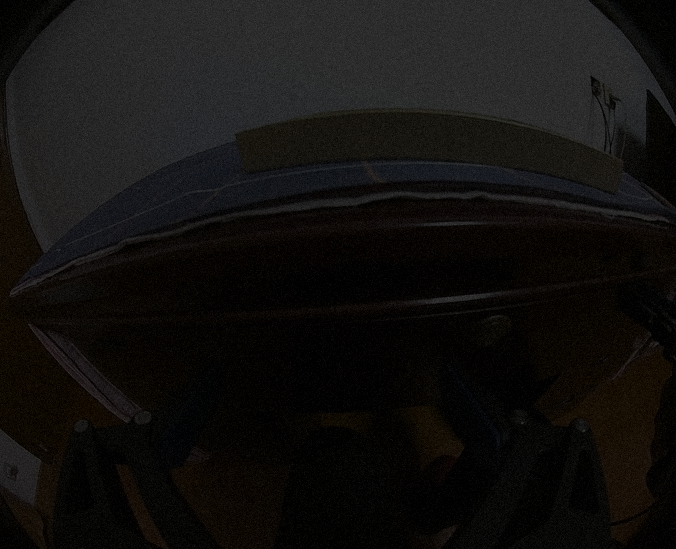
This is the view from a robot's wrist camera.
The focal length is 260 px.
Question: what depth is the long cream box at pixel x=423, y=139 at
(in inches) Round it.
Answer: 5 inches

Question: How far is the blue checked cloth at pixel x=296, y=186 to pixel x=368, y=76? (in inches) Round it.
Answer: 20 inches

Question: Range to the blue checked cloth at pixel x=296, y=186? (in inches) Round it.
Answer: 5 inches

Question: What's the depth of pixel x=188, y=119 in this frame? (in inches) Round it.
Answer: 19 inches

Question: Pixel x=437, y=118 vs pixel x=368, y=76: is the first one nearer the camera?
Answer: yes

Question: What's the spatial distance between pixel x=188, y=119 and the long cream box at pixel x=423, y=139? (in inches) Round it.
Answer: 25 inches

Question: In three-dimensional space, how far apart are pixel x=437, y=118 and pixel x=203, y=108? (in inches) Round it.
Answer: 24 inches

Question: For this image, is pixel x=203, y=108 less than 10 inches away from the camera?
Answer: no

